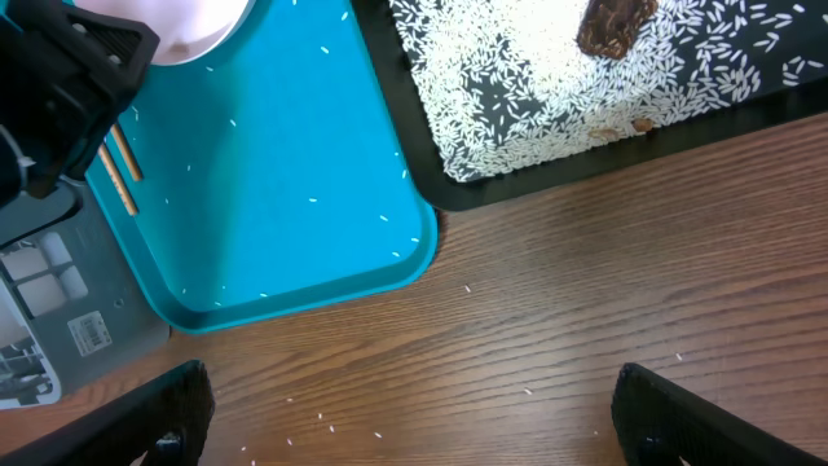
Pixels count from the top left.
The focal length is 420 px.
Q1. In the wrist camera image, what side-to-side and up-down translation aligns the tool tip with the black tray seen at <797, 102>?
A1. 7.7 inches right / 1.7 inches up

Q2. how far should the hand go to the side and up or down to be in front of the white plate seen at <194, 25>
A2. 6.3 inches left / 3.2 inches up

Q3. How far does the hand have to reach forward to get level with the teal tray seen at <282, 227>?
A3. roughly 9.4 inches

Q4. State the lateral offset of the teal tray seen at <282, 227> with respect to the gripper tips.
A4. 4.1 inches left

